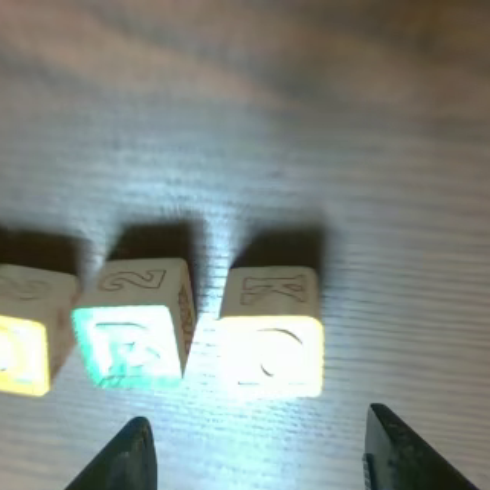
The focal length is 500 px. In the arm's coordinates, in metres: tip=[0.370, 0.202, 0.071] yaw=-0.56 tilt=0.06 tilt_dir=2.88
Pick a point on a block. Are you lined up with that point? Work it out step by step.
Block: at (135, 312)
Going straight down, the gripper lands at: (259, 310)
Error right in the image ≈ -0.036 m
Error up in the image ≈ 0.000 m
Image right, in the arm's axes = (cos(yaw), sin(yaw)) = (cos(-0.56), sin(-0.56)) = (0.847, -0.531)
Image up, in the arm's axes = (-sin(yaw), cos(yaw)) = (0.531, 0.847)
Move = error right * image right + error up * image up = -0.036 * (0.847, -0.531) + 0.000 * (0.531, 0.847) = (-0.030, 0.019) m
Target = tip + move = (0.370, 0.202) + (-0.030, 0.019) = (0.340, 0.221) m
Length of the move = sqrt((-0.030)^2 + 0.019^2) = 0.036 m
Lined up (within 0.02 m)? 0.036 >= 0.02, so no
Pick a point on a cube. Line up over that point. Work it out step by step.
Cube: at (270, 325)
Going straight down, the gripper lands at: (259, 310)
Error right in the image ≈ 0.003 m
Error up in the image ≈ -0.003 m
Image right, in the arm's axes = (cos(yaw), sin(yaw)) = (cos(-0.56), sin(-0.56)) = (0.847, -0.531)
Image up, in the arm's axes = (-sin(yaw), cos(yaw)) = (0.531, 0.847)
Move = error right * image right + error up * image up = 0.003 * (0.847, -0.531) + (-0.003) * (0.531, 0.847) = (0.001, -0.004) m
Target = tip + move = (0.370, 0.202) + (0.001, -0.004) = (0.371, 0.198) m
Length of the move = sqrt(0.001^2 + (-0.004)^2) = 0.004 m
Already lined up (within 0.02 m)? 0.004 < 0.02, so yes
